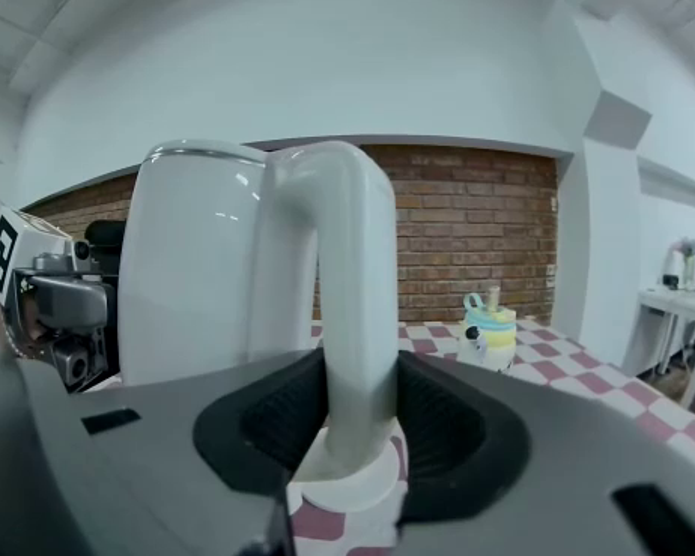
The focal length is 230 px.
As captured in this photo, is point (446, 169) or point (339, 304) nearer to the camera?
point (339, 304)

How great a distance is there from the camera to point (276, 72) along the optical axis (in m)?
0.67

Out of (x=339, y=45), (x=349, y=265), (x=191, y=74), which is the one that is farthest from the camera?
(x=191, y=74)

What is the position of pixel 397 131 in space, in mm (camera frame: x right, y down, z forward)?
(174, -509, 678)

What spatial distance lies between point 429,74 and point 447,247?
694 millimetres

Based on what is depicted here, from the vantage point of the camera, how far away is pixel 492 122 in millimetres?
627

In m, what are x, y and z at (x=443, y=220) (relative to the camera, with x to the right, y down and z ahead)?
(0.386, -0.228, 0.847)

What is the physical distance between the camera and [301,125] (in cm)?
70.8

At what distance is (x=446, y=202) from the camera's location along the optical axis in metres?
0.83

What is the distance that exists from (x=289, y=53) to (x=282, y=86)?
0.562 ft

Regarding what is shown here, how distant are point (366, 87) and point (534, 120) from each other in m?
0.69

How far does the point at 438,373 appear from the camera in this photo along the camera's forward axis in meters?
0.09

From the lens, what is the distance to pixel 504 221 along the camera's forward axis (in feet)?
2.68

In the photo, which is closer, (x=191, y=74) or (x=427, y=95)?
(x=427, y=95)

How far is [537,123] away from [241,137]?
3.911ft

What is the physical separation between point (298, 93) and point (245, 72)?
29.2 centimetres

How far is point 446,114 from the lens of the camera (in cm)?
64.5

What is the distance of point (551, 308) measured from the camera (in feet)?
2.82

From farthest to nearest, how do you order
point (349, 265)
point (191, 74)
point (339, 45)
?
point (191, 74), point (339, 45), point (349, 265)

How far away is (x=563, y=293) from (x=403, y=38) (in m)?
1.30

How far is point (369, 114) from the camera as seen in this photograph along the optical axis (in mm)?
676

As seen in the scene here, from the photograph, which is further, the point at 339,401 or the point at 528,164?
the point at 528,164

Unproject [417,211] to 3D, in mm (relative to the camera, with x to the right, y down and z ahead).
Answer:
(280, -264, 852)
